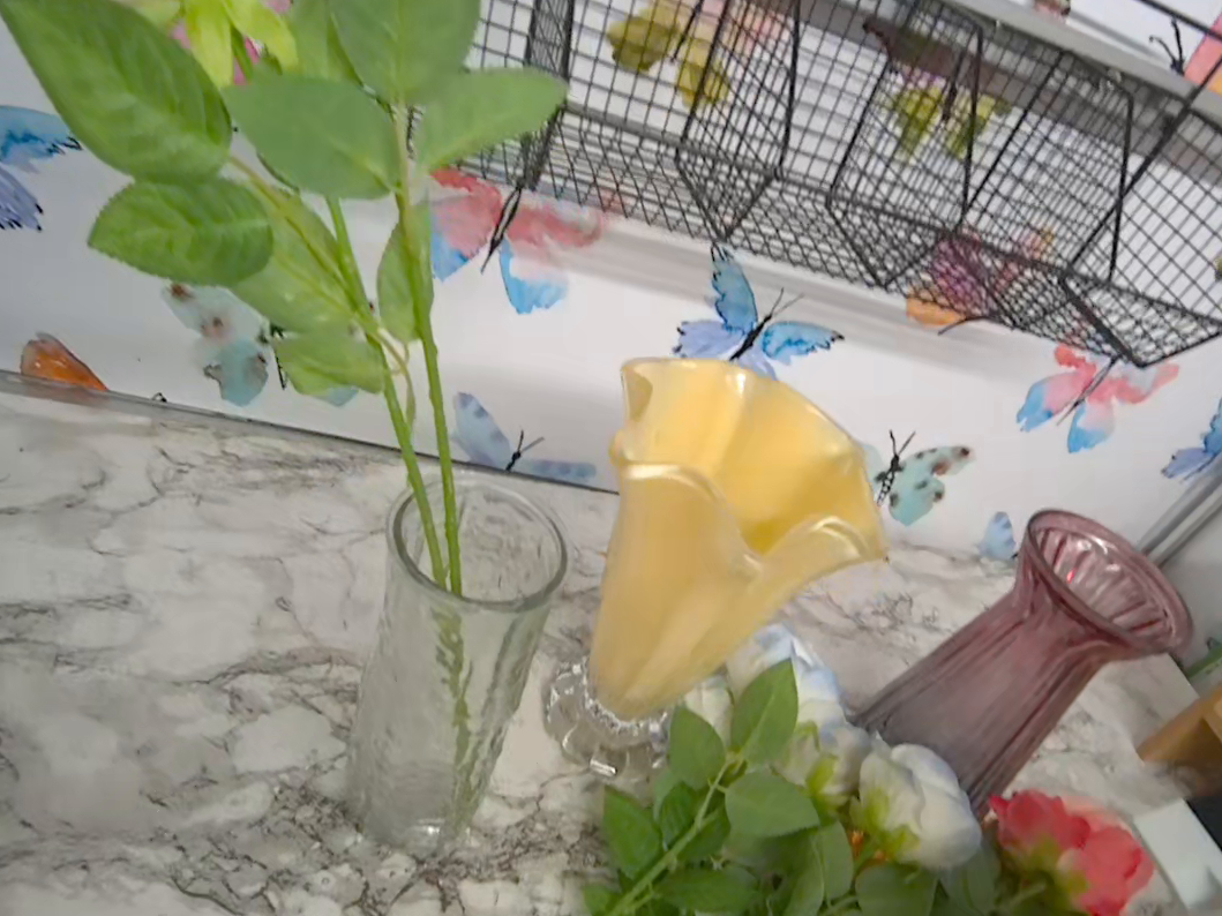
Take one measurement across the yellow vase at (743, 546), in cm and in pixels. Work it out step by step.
Physical size ~ 12.2 cm
Edges: (611, 533), (867, 560)
Size in pixels = sqrt((867 - 611)**2 + (560 - 533)**2) = 257 px
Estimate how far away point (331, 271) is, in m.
0.261
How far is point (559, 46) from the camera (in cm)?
47.5
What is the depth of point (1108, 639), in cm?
41.0
